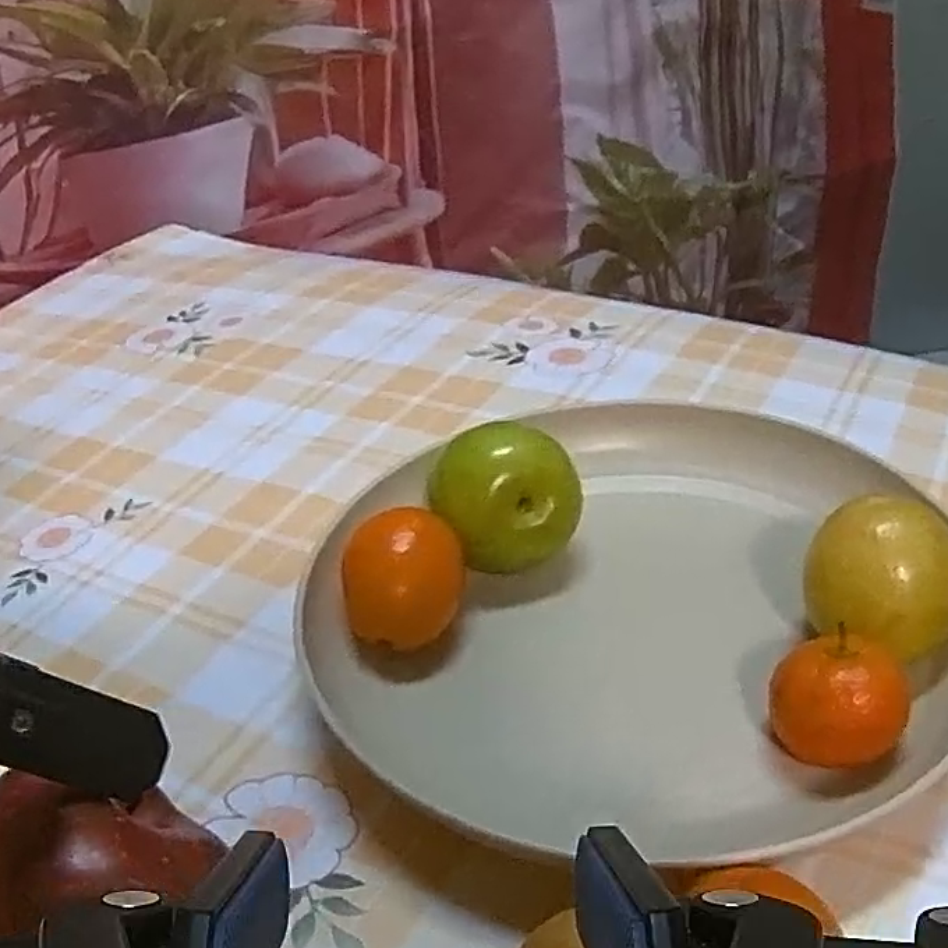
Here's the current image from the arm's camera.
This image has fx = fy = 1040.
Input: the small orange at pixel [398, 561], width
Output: about 35 mm
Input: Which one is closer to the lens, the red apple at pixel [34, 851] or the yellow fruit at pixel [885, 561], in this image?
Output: the red apple
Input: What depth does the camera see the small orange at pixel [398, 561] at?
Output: about 287 mm
